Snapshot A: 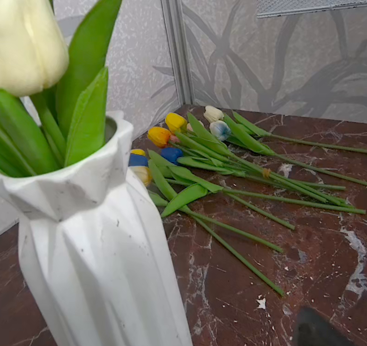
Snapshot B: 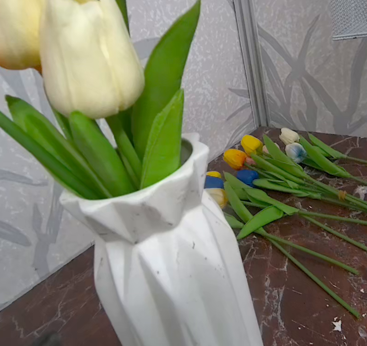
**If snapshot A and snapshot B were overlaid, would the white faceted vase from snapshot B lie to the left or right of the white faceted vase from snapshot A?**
right

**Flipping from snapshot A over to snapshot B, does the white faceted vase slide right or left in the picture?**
right

